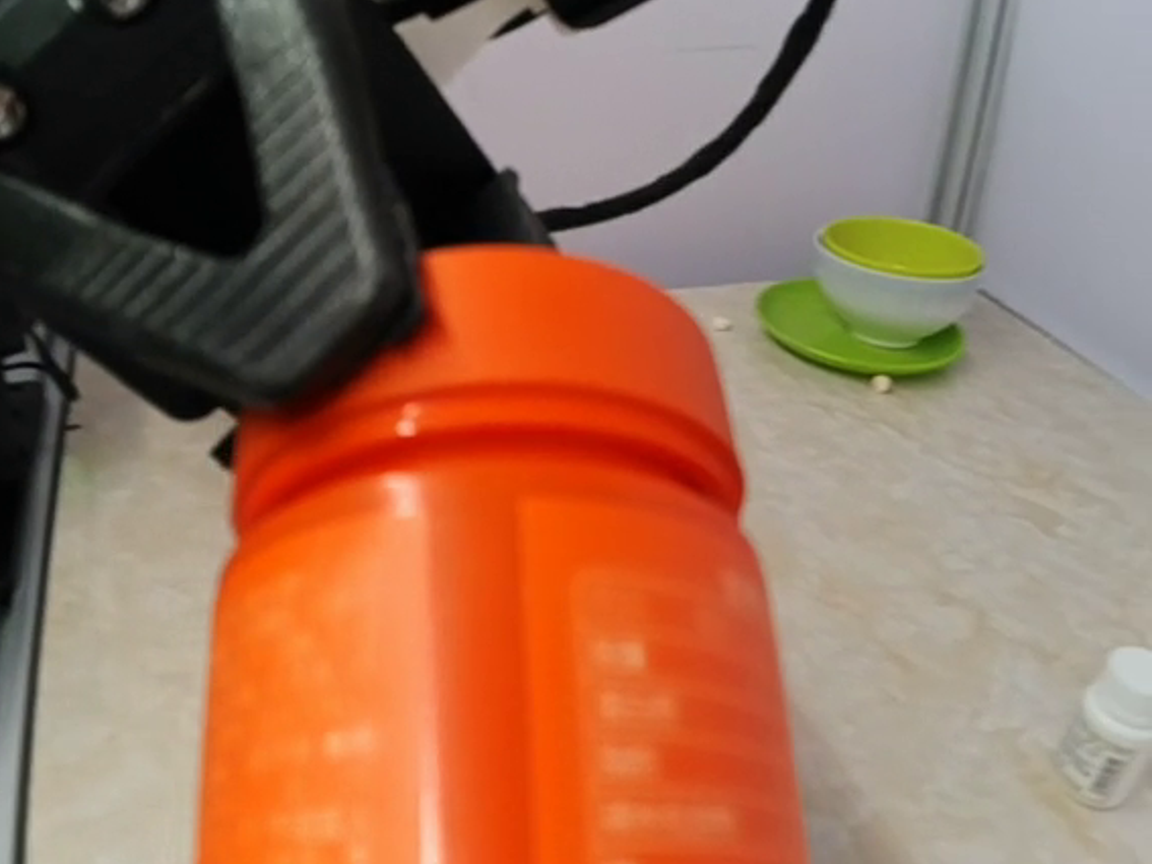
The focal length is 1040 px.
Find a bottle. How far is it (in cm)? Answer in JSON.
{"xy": [494, 688], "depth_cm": 6.7}
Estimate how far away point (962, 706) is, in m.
0.406
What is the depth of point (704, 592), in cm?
7.5
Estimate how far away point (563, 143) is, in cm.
75.7
